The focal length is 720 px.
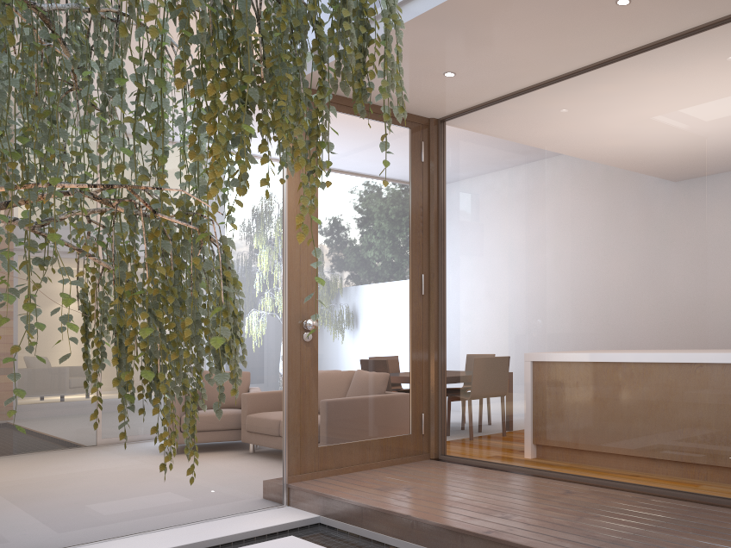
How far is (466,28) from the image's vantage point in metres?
3.84

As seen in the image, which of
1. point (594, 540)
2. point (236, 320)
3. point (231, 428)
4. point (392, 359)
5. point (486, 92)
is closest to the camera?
point (236, 320)

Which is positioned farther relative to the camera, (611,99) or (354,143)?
(354,143)

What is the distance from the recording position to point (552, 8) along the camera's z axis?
3525mm

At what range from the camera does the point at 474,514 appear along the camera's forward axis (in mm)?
3447

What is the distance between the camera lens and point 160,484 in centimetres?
425

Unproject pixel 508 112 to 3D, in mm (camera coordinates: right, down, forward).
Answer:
(907, -1066, 4783)

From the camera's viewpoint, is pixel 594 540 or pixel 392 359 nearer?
pixel 594 540

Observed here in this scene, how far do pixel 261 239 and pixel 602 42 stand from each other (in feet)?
7.45

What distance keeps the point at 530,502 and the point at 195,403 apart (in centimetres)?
202

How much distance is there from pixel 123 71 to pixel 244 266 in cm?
259

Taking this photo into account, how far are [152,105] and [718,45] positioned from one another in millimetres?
2852

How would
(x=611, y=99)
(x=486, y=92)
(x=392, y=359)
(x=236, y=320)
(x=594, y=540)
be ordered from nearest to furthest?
(x=236, y=320)
(x=594, y=540)
(x=611, y=99)
(x=486, y=92)
(x=392, y=359)

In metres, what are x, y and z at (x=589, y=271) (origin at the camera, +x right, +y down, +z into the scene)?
(1.29, -0.02, 4.10)

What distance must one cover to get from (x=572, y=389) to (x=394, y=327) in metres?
1.44

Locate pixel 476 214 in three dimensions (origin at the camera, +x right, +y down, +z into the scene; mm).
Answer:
(742, -410, 4999)

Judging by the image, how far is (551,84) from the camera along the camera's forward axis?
4.46 meters

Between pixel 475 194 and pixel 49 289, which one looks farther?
pixel 475 194

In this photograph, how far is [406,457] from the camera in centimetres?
507

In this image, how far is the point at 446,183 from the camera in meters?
5.30

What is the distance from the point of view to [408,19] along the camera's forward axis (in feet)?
12.5

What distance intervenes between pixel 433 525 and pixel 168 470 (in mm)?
1618

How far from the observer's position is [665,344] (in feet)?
11.9
